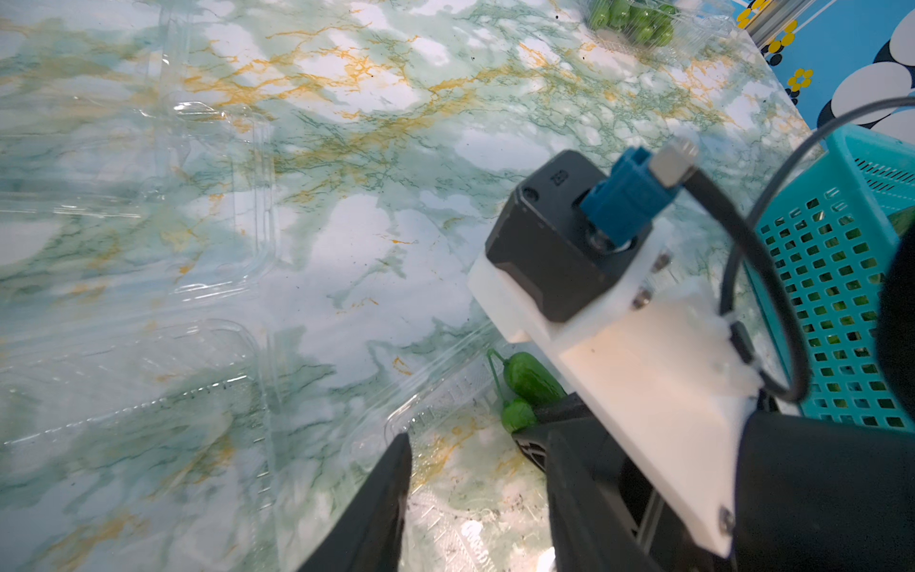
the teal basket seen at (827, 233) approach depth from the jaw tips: 17 centimetres
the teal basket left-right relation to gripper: Right
